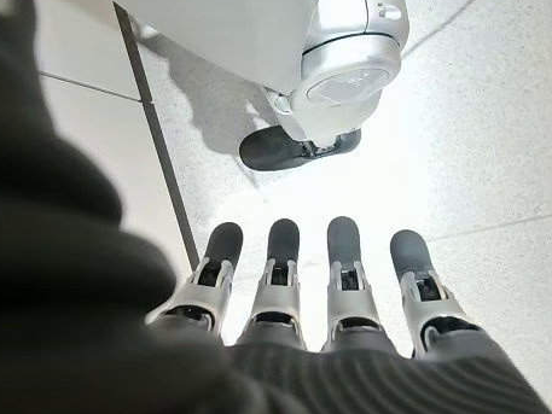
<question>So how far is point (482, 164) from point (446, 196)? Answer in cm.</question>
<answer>7.3 centimetres</answer>
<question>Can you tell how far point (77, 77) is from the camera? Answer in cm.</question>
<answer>38.6 centimetres</answer>
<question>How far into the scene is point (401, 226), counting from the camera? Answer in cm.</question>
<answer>56.1 centimetres</answer>
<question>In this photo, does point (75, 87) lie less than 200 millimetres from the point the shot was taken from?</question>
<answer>no</answer>
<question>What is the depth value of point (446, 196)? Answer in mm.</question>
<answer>564 millimetres</answer>
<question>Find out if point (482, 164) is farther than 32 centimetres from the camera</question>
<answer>yes</answer>
